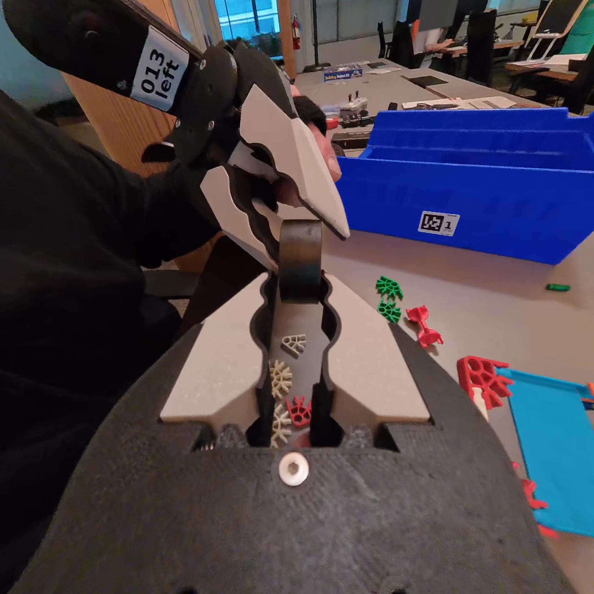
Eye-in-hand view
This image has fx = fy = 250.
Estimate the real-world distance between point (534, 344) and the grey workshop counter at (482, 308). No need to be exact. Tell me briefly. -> Best guess: 5 cm.
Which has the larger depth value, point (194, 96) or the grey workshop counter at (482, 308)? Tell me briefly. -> The grey workshop counter at (482, 308) is the more distant one.
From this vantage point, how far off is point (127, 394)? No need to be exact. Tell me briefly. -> 7 cm from the camera.
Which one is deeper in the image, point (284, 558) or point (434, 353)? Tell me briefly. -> Point (434, 353) lies farther out.
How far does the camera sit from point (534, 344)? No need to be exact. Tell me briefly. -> It's 22 cm away.
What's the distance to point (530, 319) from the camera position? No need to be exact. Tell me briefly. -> Estimated at 24 cm.
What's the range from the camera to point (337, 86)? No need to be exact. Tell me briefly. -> Roughly 128 cm.
